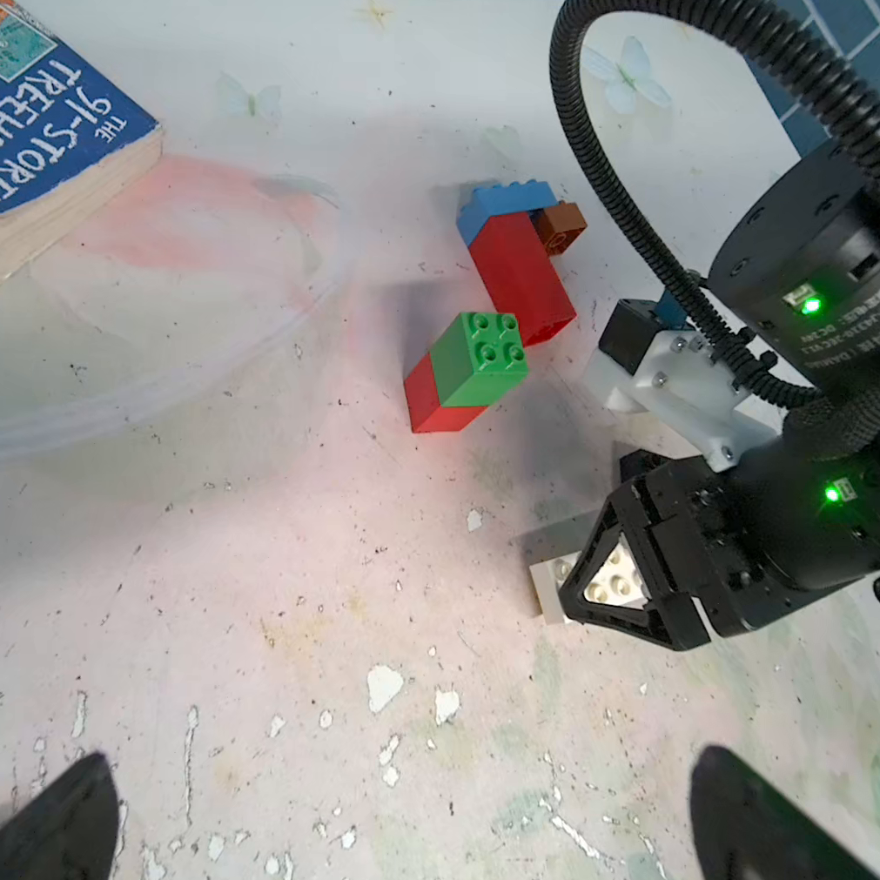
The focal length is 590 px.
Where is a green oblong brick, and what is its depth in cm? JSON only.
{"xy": [477, 354], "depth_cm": 28.4}
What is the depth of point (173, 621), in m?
0.268
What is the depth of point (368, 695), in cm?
28.8
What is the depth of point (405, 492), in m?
0.330
